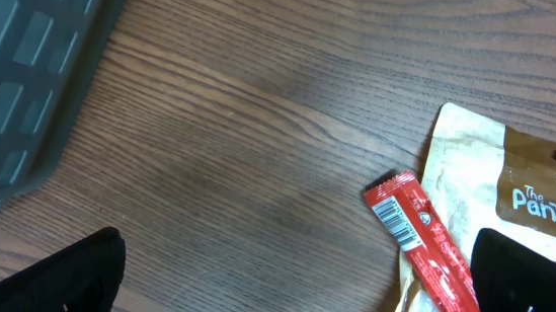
> How far should I advance the hand so its fingertips are level with the red stick packet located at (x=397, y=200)? Answer in cm. A rough figure will do.
10
> what depth is the brown snack pouch located at (x=526, y=185) at
Answer in cm. A rough figure will do.
20
> Compute the lateral displacement of the brown snack pouch located at (x=526, y=185) from the center of the fingertips. Answer in cm. A rough figure will do. Use signs: + is left.
-14
> Measure the sideways offset of the red stick packet from the jaws. Answer in cm. A rough figure will do. Positive means left.
-7
